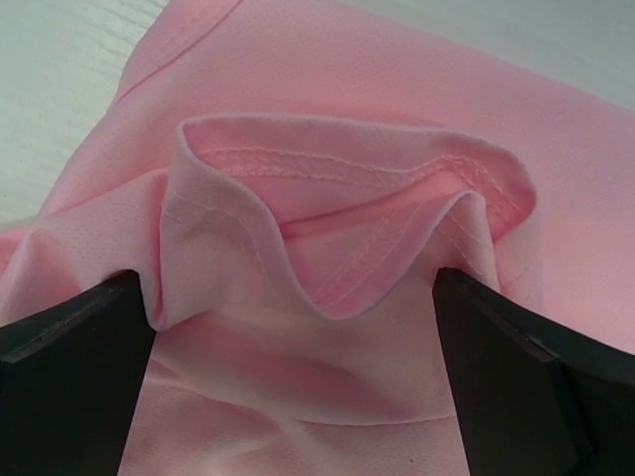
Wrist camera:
Estimate the distance between the camera and the spot at <138, 202>. In cm, please. Round it. Write numbers in words.
fourteen centimetres

Estimate the distance between the camera and the pink shirt at <556, 199>. In cm, please. Round it. Write numbers in words.
seventeen centimetres

Estimate the distance between the camera and the spot at <117, 446>. In cm, please. Round it. Write numbers in words.
twelve centimetres

Estimate the distance between the camera and the spot at <319, 475>. In cm, please. Round it. Write numbers in words.
sixteen centimetres

